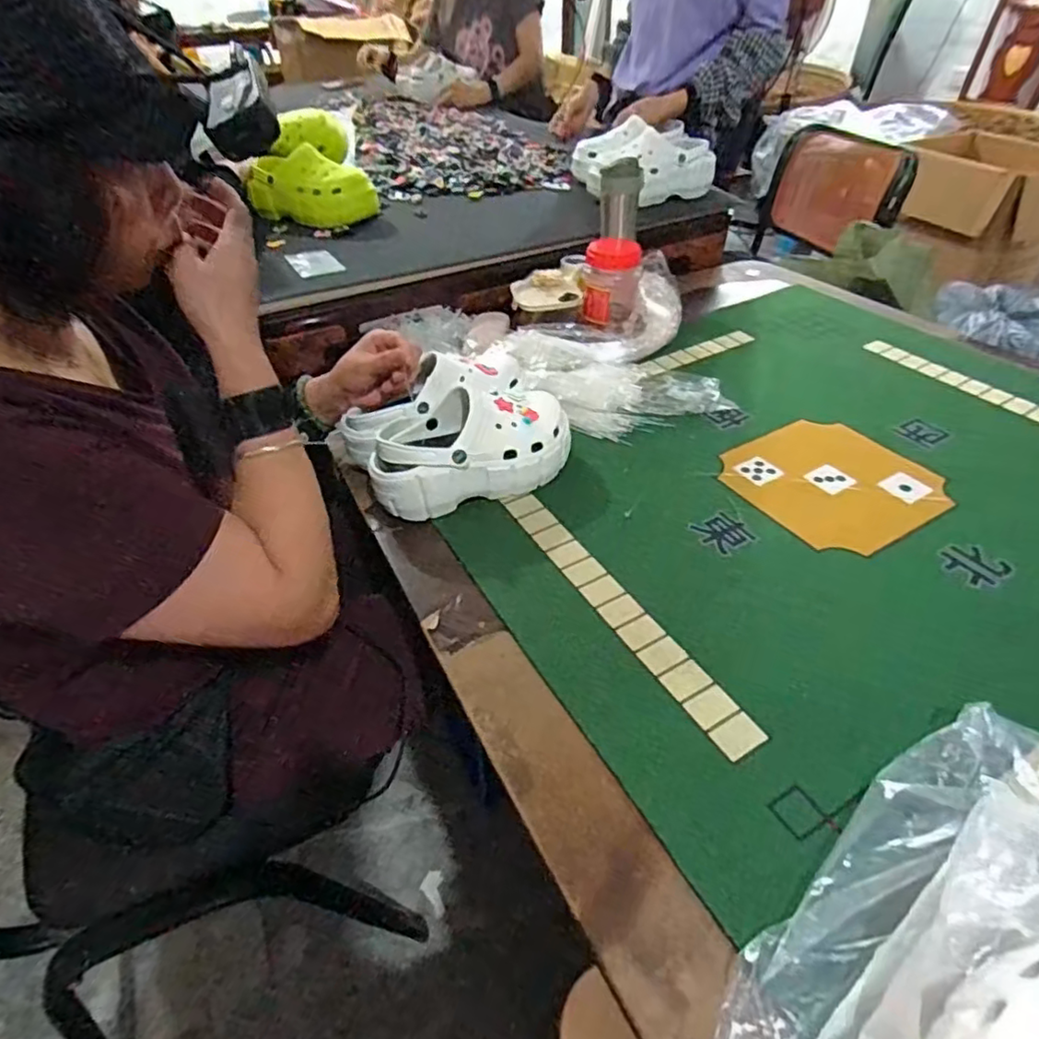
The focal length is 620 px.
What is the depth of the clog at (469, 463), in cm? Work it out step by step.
Edges: (368, 474), (569, 420)
Actual span ~ 24.1 cm
Span in pixels = sqrt((569 - 368)**2 + (474 - 420)**2) = 208 px
Distance from the camera = focal length * actual span / span in pixels = 620 * 24.1 / 208 = 71.8 cm
